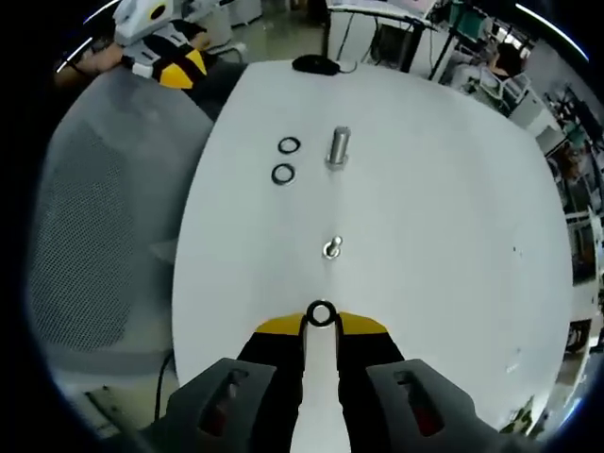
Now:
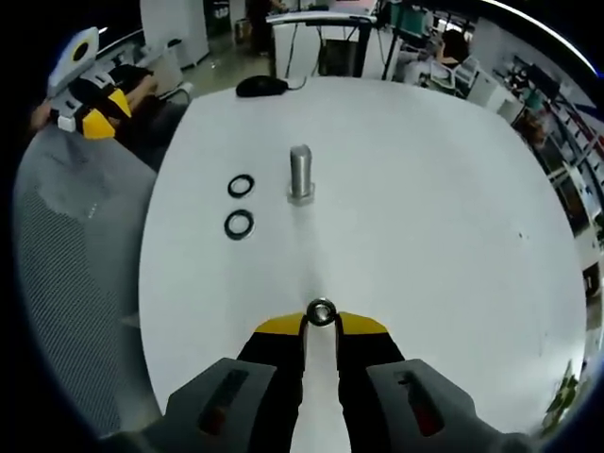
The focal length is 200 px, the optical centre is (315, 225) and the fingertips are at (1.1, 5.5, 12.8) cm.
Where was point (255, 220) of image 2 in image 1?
[296, 173]
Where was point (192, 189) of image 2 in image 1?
[247, 140]
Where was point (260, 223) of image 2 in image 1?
[300, 177]
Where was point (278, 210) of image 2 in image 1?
[316, 171]
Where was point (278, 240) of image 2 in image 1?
[312, 192]
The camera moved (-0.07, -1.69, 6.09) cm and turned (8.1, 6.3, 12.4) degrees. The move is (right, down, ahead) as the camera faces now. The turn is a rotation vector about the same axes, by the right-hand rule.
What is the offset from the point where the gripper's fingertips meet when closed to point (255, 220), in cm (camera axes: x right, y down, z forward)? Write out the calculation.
In image 1: (296, 173)
Lens distortion: too large to triangulate
Depth by eye ≈ 21.0 cm
Right of the camera ≈ -6.5 cm
Down from the camera ≈ -0.6 cm
From the fingertips = (right, down, depth) - fingertips = (-6.5, -0.6, 21.0) - (1.1, 5.5, 12.8) = (-7.6, -6.1, 8.2) cm
Between the fingers? no
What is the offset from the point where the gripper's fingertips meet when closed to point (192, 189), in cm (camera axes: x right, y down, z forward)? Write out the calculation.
In image 1: (247, 140)
Lens distortion: too large to triangulate
Depth by eye ≈ 22.6 cm
Right of the camera ≈ -16.2 cm
Down from the camera ≈ -4.8 cm
From the fingertips = (right, down, depth) - fingertips = (-16.2, -4.8, 22.6) - (1.1, 5.5, 12.8) = (-17.3, -10.3, 9.8) cm
Between the fingers? no
